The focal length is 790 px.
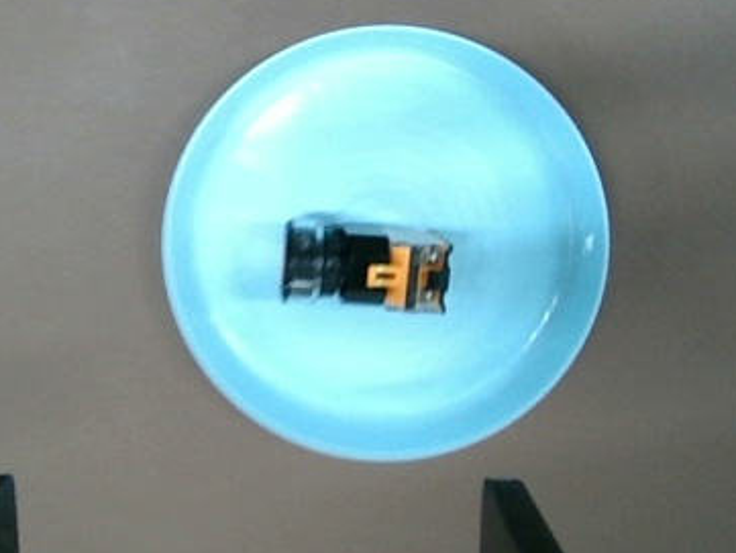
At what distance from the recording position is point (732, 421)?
373 mm

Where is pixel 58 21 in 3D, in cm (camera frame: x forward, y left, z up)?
(32.6, 13.5, 11.1)

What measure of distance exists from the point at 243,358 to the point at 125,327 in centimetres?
5.8

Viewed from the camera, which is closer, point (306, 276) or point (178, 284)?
point (306, 276)

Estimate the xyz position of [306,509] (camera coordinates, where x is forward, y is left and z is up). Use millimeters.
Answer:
(382, 30, -110)

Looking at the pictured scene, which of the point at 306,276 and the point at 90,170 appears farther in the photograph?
the point at 90,170

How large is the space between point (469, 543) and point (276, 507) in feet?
0.30

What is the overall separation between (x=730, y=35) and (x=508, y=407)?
0.593 ft

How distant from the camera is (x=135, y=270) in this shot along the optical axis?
1.158 ft

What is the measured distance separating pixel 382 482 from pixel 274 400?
0.07m

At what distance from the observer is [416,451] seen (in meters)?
0.35

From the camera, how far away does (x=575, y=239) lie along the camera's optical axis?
1.118 ft

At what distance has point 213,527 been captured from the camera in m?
0.38

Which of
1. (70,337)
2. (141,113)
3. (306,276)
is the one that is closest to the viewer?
(306,276)

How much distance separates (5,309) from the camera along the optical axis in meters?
0.36

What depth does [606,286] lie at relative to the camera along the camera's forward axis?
14.07 inches

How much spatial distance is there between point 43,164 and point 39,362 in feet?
0.31

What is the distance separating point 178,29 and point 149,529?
0.777 feet

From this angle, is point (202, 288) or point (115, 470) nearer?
point (202, 288)

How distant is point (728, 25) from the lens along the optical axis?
33.1 centimetres

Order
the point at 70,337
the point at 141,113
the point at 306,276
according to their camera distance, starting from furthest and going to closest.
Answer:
the point at 70,337 → the point at 141,113 → the point at 306,276

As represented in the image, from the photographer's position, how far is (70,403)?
0.37 metres

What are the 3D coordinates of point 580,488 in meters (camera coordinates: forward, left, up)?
(0.380, -0.097, -0.097)
